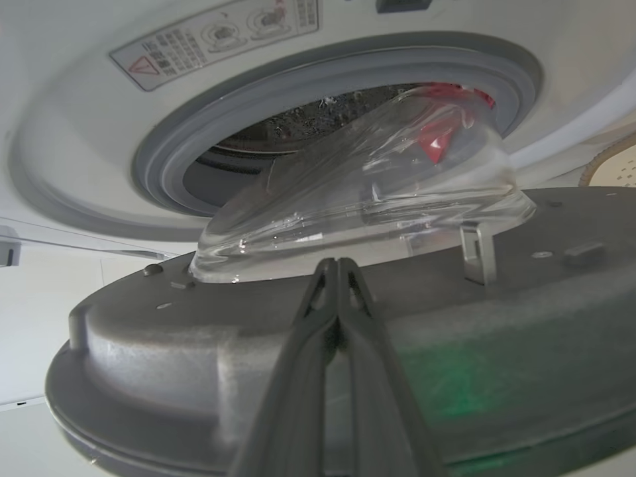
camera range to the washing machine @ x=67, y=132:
171mm
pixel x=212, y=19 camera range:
123mm
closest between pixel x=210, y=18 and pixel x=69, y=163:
pixel x=210, y=18
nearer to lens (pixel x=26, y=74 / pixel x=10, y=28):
pixel x=10, y=28
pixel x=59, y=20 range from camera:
109mm
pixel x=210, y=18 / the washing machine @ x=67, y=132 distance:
104mm
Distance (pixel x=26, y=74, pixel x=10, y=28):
25mm
